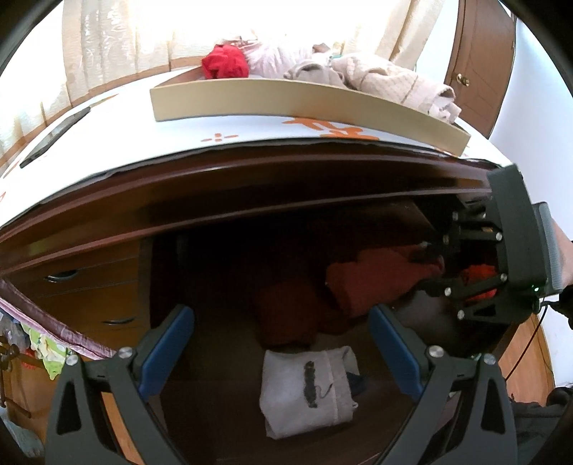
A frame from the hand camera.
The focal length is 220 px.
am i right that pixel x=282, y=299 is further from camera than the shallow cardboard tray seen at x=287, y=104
yes

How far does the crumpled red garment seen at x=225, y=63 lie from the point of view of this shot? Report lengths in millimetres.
168 mm

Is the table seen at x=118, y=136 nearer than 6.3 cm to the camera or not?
no

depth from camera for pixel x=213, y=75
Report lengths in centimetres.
17.5 cm

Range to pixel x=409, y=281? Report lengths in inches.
8.1 in

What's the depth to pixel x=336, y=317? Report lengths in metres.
0.209 m

